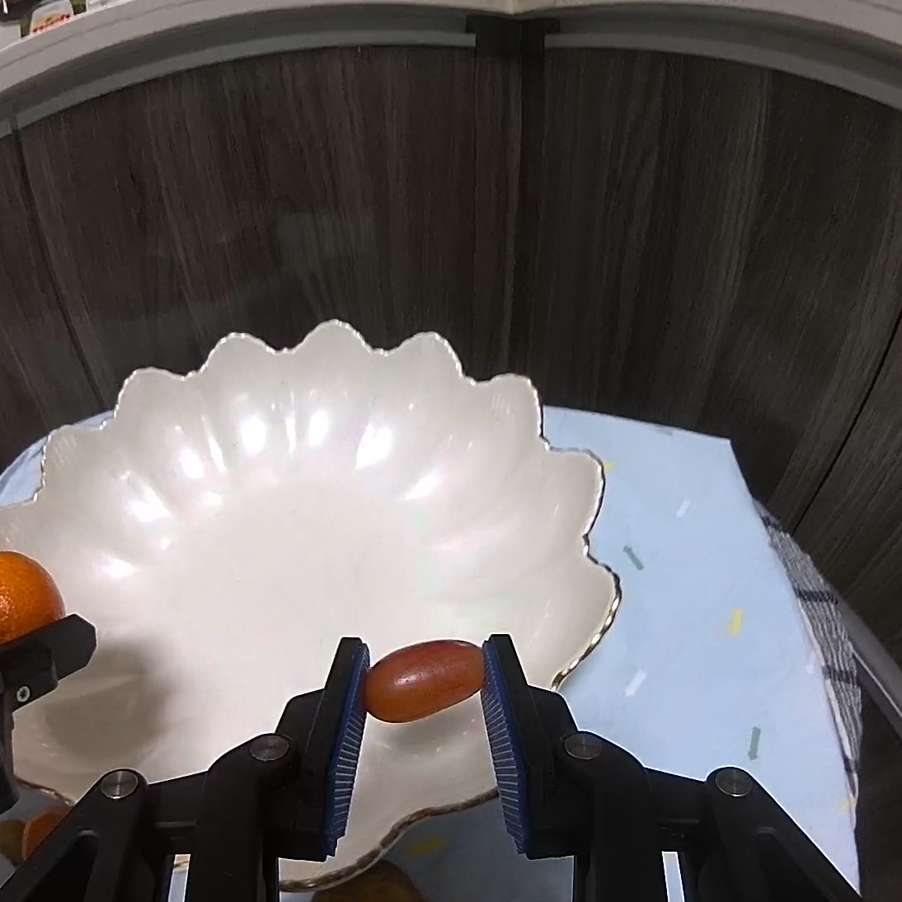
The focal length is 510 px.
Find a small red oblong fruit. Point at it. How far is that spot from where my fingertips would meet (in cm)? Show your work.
Where the fingertips would meet: at (428, 657), depth: about 12.9 cm
Small red oblong fruit: at (418, 680), depth: about 10.6 cm
Ahead = object depth - fingertip depth = 10.6 - 12.9 = -2.3 cm
Right of the fingertips: about -0.2 cm
Down from the fingertips: about -0.1 cm
Straight-line distance = sqrt(ahead^2 + right^2 + down^2) = sqrt((-2.3)^2 + (-0.2)^2 + (-0.1)^2) = 2.3 cm
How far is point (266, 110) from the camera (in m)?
0.290
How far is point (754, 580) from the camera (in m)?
0.221
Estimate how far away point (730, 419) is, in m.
0.320
